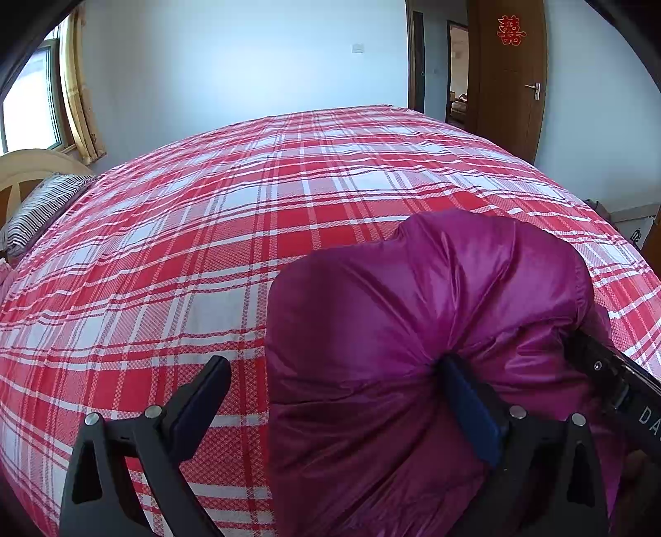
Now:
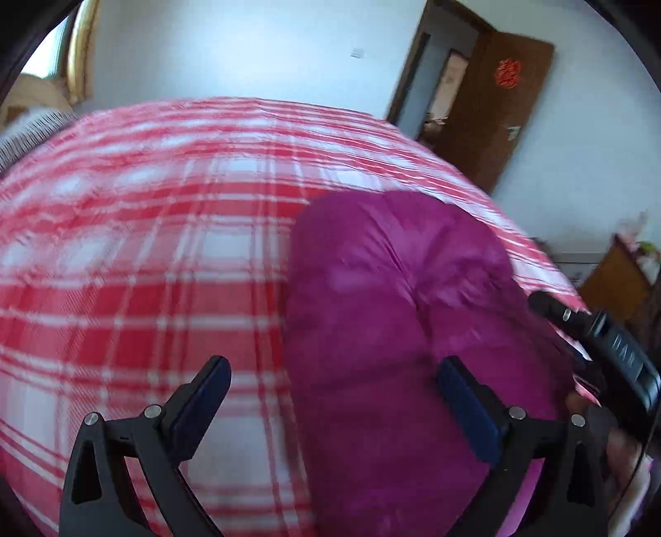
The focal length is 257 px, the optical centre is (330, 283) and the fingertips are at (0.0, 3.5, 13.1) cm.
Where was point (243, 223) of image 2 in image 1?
[237, 275]
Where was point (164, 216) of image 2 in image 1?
[157, 277]
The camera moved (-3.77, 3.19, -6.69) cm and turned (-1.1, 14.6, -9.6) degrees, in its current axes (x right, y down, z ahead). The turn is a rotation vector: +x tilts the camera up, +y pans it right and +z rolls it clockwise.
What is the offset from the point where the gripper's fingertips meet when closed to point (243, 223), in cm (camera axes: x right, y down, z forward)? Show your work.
Same point in image 1: (237, 275)
Lens distortion: small
Without the rotation = (237, 275) rotated by (1.1, -14.6, 9.6) degrees = (157, 245)
Disparity in x = 157 − 243 = -86 px
Pixels from centre = 157 − 330 = -173 px
Depth = (focal length × move right − pixels from centre × move ahead) ÷ disparity = (257 × (-3.77) − (-173) × (-6.69)) ÷ (-86) = (-968.89 − 1157.37) ÷ (-86) = -2126.26 ÷ (-86) = 24.7 cm
Right of the camera ≈ -8.9 cm
Down from the camera ≈ -6.1 cm
Offset = (right, down, depth) − fingertips = (-8.9, -6.1, 24.7) − (0.0, 3.5, 13.1) = (-8.9, -9.6, 11.6) cm
Between the fingers? no
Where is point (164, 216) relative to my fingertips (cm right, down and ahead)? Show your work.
Same point in image 1: (157, 277)
Lens distortion: significant, but it mostly cancels in the depth
Without the rotation = (157, 277) rotated by (1.1, -14.6, 9.6) degrees = (44, 227)
Disparity in x = 44 − 164 = -120 px
Pixels from centre = 44 − 330 = -286 px
Depth = (focal length × move right − pixels from centre × move ahead) ÷ disparity = (257 × (-3.77) − (-286) × (-6.69)) ÷ (-120) = (-968.89 − 1913.34) ÷ (-120) = -2882.23 ÷ (-120) = 24.0 cm
Right of the camera ≈ -18.9 cm
Down from the camera ≈ -7.6 cm
Offset = (right, down, depth) − fingertips = (-18.9, -7.6, 24.0) − (0.0, 3.5, 13.1) = (-18.9, -11.1, 10.9) cm
Between the fingers? no
